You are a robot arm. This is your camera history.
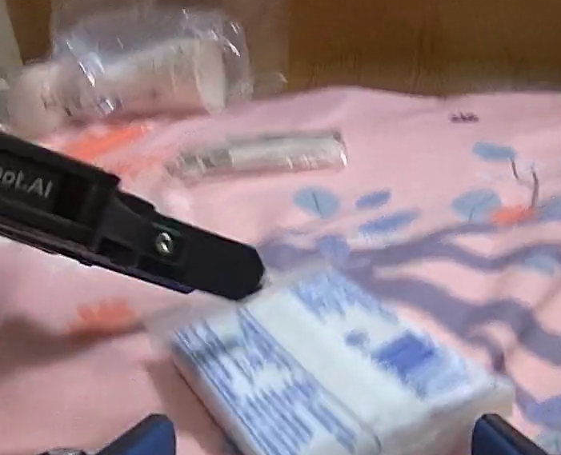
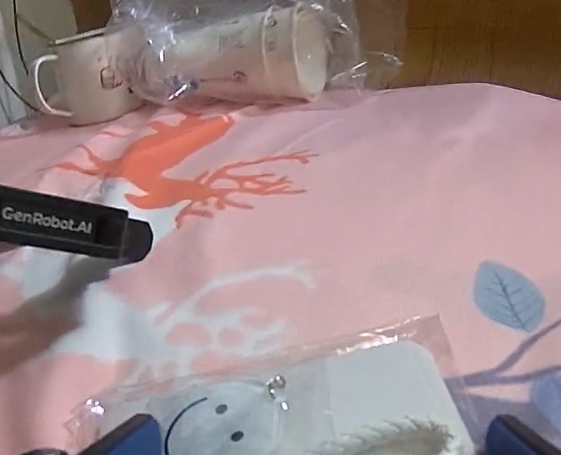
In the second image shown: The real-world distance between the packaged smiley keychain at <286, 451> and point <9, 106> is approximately 78.3 cm.
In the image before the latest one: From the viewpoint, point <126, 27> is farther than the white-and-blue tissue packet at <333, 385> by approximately 46.6 cm.
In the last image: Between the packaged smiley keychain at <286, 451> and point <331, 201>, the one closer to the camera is the packaged smiley keychain at <286, 451>.
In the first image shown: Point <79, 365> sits 21.4 cm from the camera.
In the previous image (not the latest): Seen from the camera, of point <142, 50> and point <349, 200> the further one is point <142, 50>.
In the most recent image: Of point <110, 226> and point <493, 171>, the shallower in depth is point <110, 226>.
